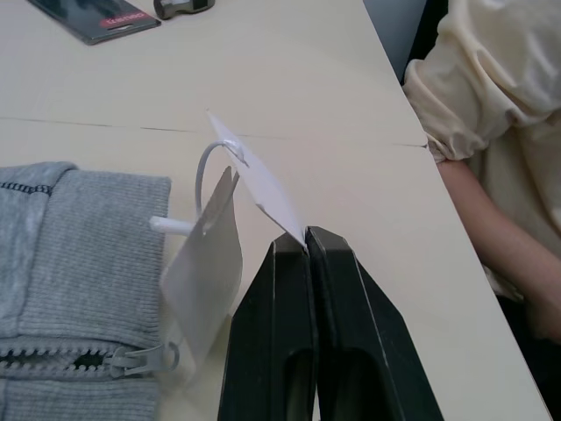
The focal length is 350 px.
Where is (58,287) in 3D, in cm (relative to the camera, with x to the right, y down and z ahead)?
(-8.9, 3.1, 14.0)

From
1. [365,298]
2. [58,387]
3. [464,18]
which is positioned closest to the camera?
[365,298]

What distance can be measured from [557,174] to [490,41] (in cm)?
19.8

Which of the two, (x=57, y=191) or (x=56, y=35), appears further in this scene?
(x=56, y=35)

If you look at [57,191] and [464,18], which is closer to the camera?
[57,191]

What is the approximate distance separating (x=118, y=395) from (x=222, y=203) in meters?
0.088

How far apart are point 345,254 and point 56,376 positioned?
0.406ft

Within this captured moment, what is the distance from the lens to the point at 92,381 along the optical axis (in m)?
0.132

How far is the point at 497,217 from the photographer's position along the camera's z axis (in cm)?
43.9

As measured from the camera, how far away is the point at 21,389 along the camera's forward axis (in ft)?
0.405

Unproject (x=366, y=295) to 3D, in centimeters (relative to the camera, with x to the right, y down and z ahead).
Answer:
(1.7, 1.6, 6.6)

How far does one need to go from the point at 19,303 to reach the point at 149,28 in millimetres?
377

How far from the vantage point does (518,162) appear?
45.0cm

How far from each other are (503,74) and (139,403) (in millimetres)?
410

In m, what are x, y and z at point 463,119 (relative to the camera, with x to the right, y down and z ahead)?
(0.211, -0.102, 0.388)

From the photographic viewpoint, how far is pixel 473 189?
439mm

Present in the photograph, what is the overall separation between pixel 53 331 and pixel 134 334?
2.9cm

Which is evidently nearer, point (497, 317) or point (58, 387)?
point (58, 387)

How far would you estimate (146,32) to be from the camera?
0.403 m

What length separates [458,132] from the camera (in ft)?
1.288

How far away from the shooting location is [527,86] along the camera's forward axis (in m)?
0.340

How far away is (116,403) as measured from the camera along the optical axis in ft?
0.421

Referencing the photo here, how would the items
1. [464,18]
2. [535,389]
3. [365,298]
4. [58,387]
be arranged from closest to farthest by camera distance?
[365,298] → [58,387] → [535,389] → [464,18]
